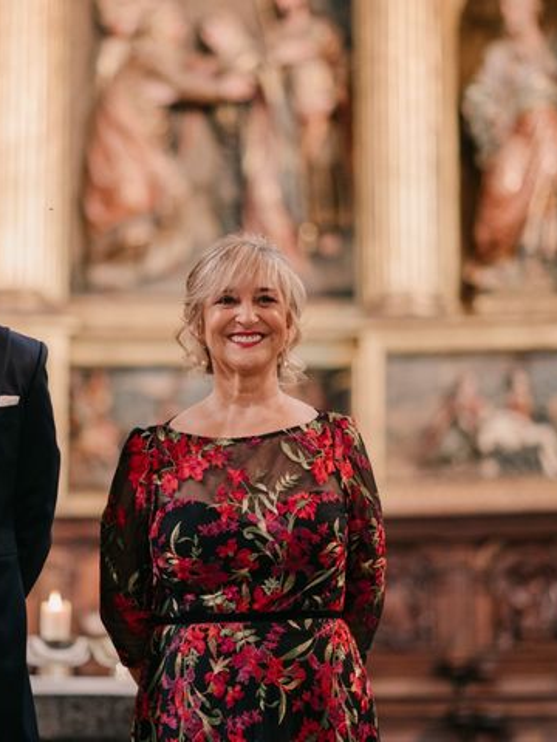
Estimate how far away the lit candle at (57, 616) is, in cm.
652.3
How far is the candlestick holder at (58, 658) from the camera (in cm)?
648.8
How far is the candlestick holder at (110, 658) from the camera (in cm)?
698.0
